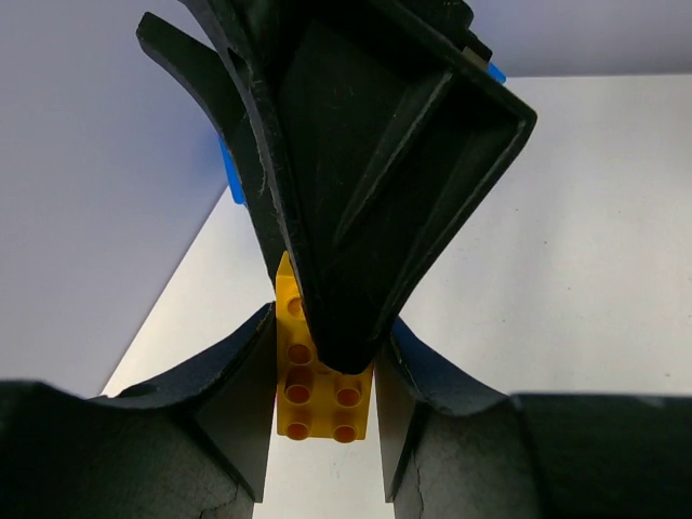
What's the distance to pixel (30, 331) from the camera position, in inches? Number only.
16.8

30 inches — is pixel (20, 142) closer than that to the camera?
Yep

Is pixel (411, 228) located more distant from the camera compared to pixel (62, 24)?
Nope

